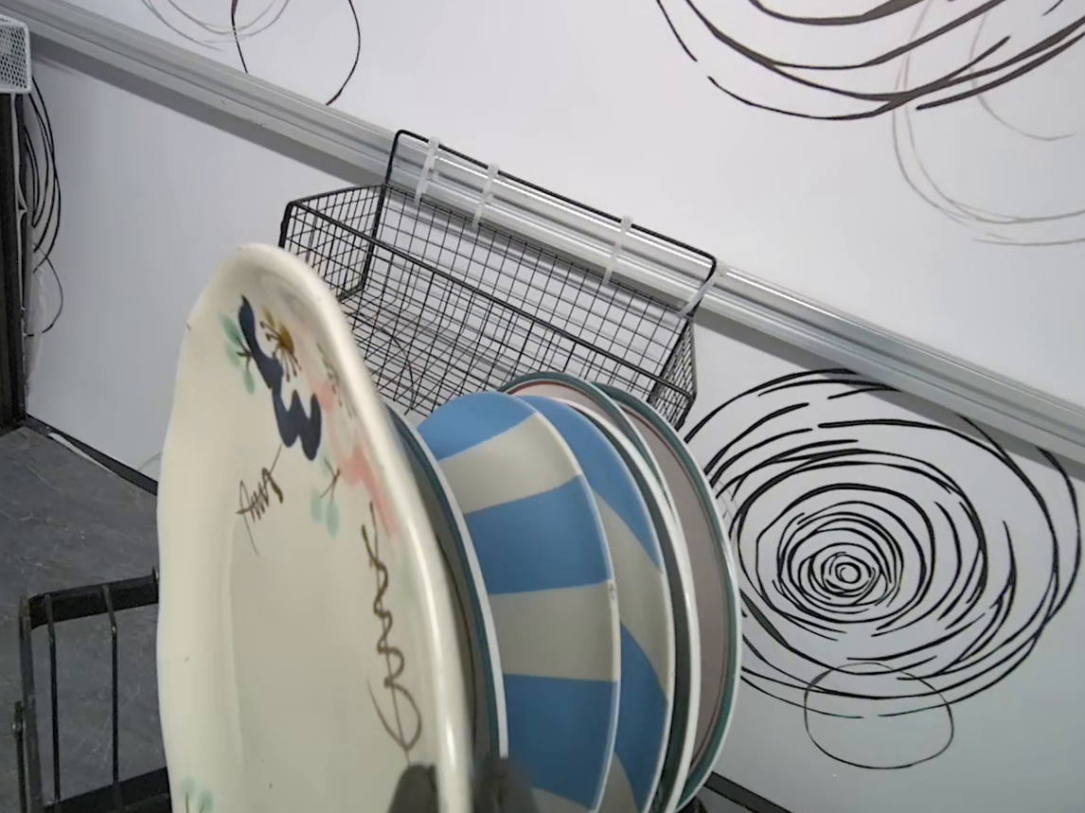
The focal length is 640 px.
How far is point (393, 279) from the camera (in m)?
0.549
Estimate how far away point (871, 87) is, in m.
0.420
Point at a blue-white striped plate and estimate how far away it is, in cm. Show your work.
Pixel: (511, 470)
Endpoints: (486, 393), (601, 798)
Span in the image = sqrt((601 - 486)**2 + (798 - 393)**2) = 421 px
Physical span ~ 14.7 cm
Depth = focal length * physical span / span in the image = 640 * 14.7 / 421 = 22.3 cm
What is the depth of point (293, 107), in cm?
51.0
